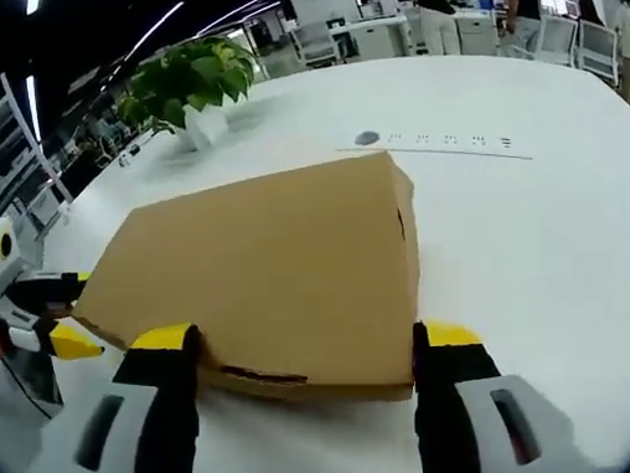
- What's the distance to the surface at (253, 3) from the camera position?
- 389.0 cm
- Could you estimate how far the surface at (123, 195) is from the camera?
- 62.8 cm
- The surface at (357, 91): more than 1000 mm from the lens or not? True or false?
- false
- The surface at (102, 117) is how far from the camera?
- 389.4 cm
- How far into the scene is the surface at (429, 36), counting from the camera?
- 169.0 cm
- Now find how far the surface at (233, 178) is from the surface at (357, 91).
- 36.1 cm
